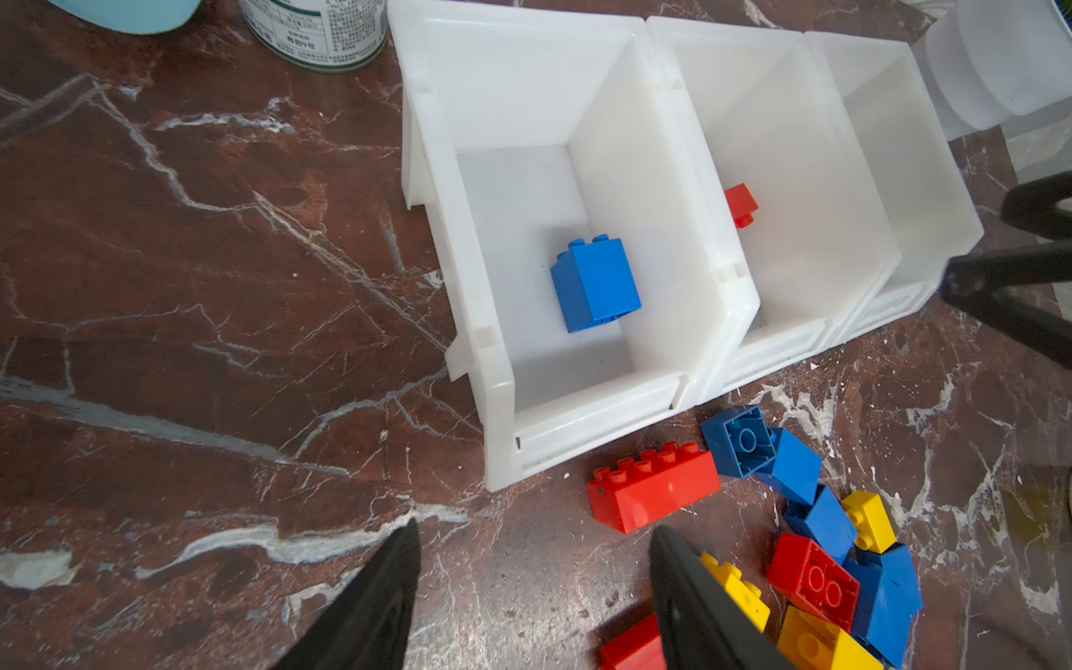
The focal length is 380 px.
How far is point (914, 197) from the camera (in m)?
0.282
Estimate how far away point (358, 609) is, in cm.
6.7
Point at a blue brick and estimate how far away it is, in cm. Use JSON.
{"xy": [790, 473], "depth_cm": 24.5}
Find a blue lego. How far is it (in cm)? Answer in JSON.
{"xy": [589, 271], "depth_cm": 19.9}
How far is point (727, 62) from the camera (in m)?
0.219
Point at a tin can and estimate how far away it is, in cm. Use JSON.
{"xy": [329, 36], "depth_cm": 18.8}
